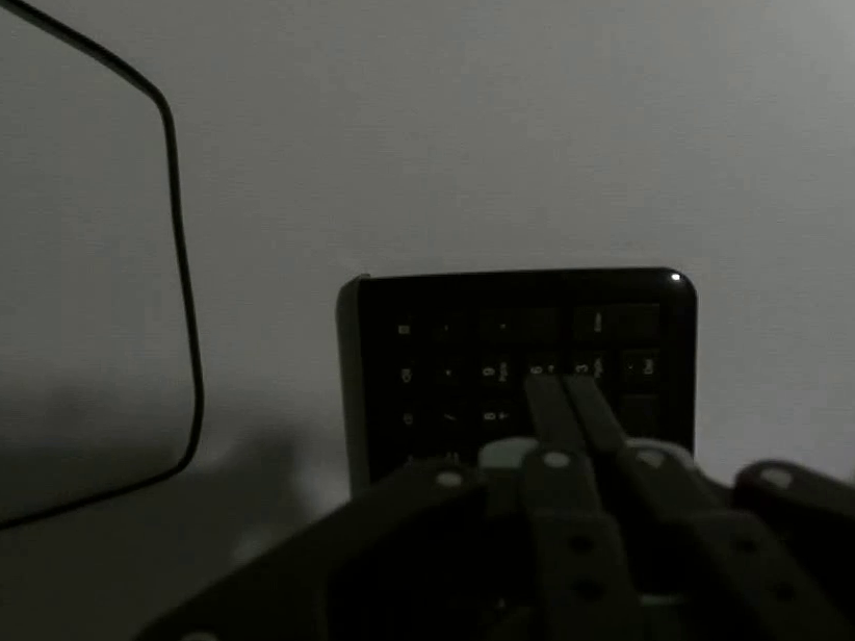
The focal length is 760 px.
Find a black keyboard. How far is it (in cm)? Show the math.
Location: (464, 331)
Edges: (344, 380), (693, 365)
Span in the image = √((693 - 344)² + (380 - 365)²) = 349 px
Real span ≈ 15.0 cm
Depth = focal length × real span / span in the image = 760 × 15.0 / 349 = 32.7 cm
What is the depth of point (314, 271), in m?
0.339
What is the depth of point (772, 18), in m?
0.292
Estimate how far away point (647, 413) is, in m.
0.314
